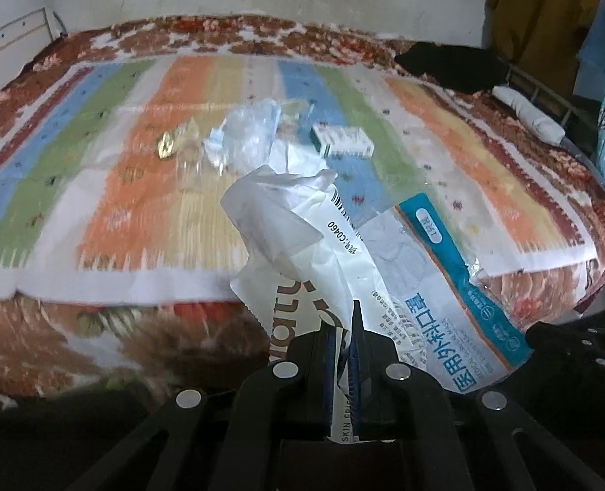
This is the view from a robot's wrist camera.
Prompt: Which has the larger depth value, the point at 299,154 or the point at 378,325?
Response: the point at 299,154

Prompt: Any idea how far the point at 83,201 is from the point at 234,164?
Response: 23.3 centimeters

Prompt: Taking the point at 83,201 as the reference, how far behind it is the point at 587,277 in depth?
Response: 12.4 centimeters

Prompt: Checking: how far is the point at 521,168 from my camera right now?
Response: 63.9 centimeters

